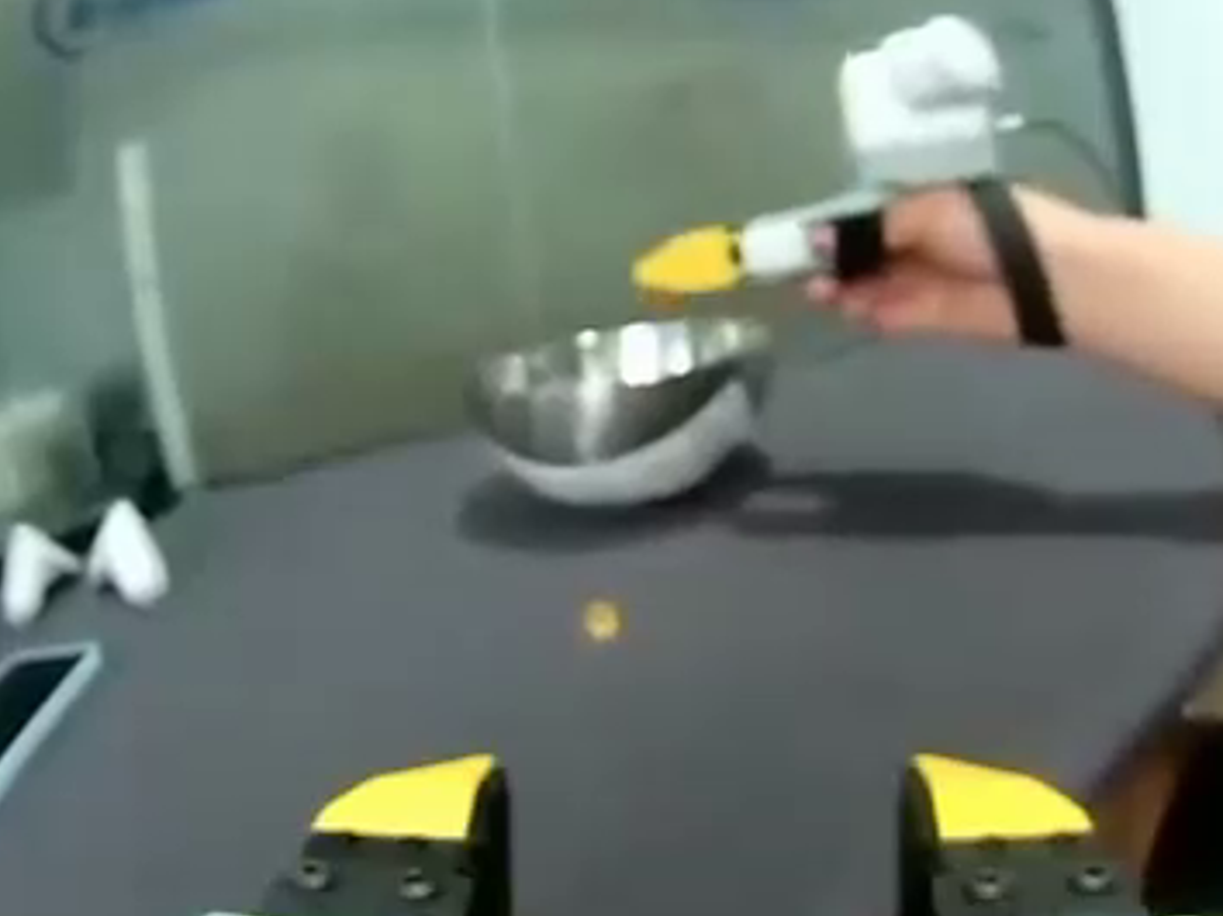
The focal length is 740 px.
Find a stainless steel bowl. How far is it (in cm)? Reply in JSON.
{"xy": [609, 416], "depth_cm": 37.1}
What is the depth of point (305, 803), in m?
0.20
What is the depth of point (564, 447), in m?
0.38
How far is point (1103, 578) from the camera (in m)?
0.28
